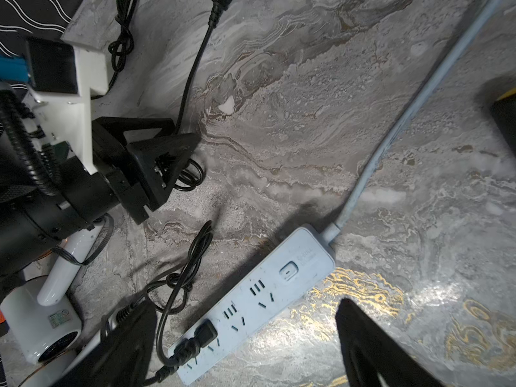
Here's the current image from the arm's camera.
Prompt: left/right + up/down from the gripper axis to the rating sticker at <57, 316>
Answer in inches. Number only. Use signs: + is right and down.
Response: (-12.3, 9.5)

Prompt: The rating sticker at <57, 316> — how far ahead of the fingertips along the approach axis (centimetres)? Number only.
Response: 16.4

